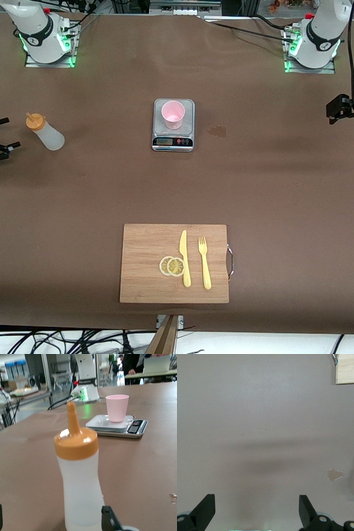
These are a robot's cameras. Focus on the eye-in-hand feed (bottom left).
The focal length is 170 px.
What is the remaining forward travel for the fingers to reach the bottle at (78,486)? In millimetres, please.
Approx. 34 mm
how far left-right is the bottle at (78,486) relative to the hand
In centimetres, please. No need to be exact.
Right 3 cm
